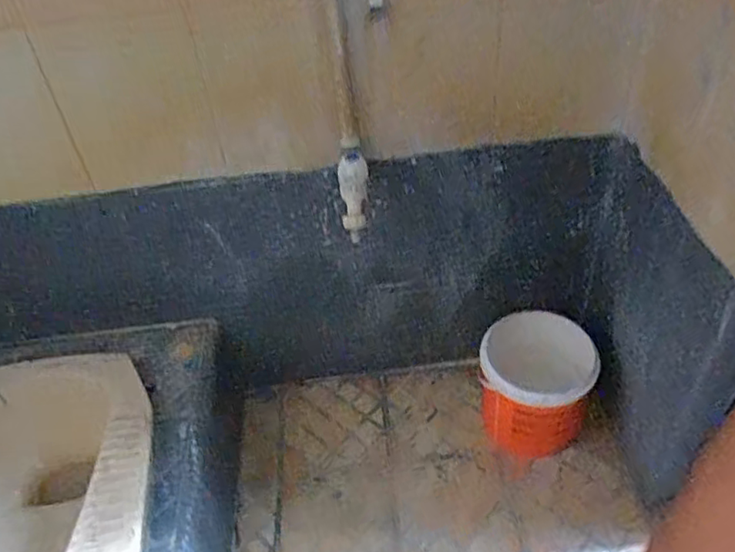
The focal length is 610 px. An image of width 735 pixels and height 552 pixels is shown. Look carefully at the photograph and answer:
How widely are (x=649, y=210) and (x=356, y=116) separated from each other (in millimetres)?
511

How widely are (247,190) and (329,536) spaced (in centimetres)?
61.2

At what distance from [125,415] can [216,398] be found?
0.220 m

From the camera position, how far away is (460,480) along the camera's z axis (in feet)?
3.700

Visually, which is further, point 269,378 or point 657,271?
point 269,378

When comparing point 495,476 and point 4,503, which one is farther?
point 495,476

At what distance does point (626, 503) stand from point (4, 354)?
1.138 meters

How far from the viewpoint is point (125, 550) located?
2.626 feet

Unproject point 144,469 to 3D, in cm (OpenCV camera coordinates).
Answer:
(-32.9, 28.5, 90.3)

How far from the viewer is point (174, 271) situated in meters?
1.092

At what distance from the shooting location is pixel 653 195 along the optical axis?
3.311 feet

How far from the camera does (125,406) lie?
97.5 cm

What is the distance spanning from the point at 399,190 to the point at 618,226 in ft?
1.242

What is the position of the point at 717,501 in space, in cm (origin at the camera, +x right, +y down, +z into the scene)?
(23.1, 14.9, 40.3)

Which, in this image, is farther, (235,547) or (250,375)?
(250,375)

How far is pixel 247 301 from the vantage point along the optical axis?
1178 millimetres

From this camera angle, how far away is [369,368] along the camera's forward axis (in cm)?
128.4

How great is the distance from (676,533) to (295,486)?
819 millimetres

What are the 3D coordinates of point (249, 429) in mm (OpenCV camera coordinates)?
(-227, 295, 1175)

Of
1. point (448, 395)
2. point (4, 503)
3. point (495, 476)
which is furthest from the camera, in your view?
point (448, 395)

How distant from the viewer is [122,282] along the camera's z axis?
1085mm

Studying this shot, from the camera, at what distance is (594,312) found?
1089mm

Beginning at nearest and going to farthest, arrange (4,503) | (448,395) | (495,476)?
(4,503) → (495,476) → (448,395)
